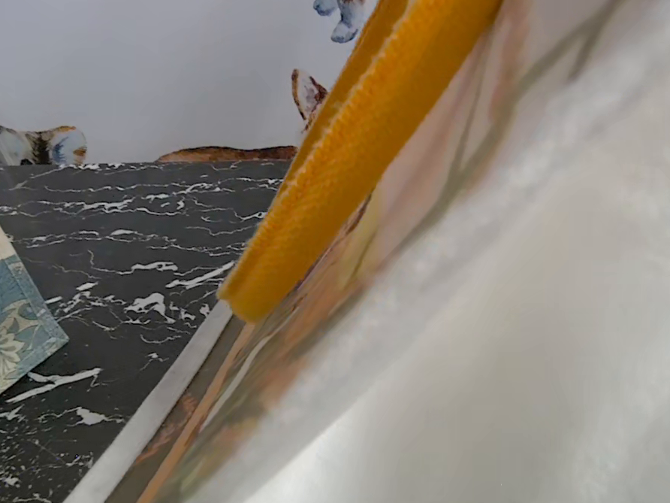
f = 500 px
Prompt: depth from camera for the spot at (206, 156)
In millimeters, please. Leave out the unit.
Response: 762

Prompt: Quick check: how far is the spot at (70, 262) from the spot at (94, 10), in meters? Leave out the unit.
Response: 0.312

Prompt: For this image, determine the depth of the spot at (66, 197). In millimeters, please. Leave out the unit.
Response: 654

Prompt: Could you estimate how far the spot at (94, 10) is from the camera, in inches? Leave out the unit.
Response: 25.7

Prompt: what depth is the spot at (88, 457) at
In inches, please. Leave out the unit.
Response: 14.9

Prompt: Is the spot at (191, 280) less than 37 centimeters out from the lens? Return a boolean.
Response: false

